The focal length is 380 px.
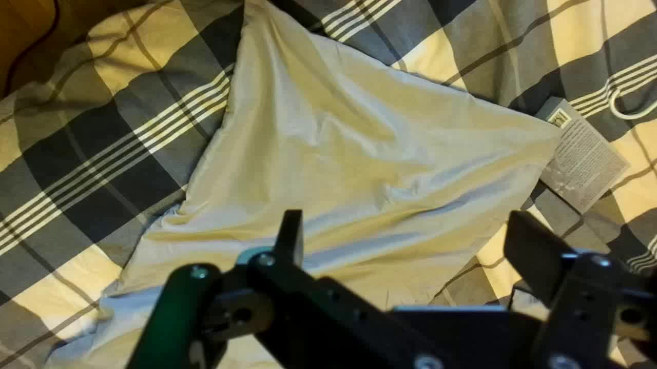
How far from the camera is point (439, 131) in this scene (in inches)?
21.89

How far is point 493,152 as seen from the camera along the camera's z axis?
567 millimetres

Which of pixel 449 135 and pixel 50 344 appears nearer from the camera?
pixel 449 135

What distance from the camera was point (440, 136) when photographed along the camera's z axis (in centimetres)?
55.8

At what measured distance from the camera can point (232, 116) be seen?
1.644 ft

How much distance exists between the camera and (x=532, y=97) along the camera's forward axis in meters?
0.57

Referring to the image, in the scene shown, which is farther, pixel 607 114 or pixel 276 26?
pixel 607 114

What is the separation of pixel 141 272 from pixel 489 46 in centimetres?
60.8

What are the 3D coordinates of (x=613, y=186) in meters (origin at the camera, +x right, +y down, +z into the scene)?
(0.467, 0.002, 0.623)

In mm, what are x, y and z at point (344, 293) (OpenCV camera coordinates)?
(3, 27, 93)

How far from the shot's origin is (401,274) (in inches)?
24.64

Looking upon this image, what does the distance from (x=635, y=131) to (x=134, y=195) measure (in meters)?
0.78

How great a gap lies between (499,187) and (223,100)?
429 mm

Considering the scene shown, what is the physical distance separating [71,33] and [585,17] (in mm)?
1193

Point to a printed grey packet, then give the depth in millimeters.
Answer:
[585,158], 595 millimeters

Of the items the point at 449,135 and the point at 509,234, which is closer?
the point at 509,234

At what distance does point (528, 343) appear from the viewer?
0.275ft

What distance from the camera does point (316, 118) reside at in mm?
521
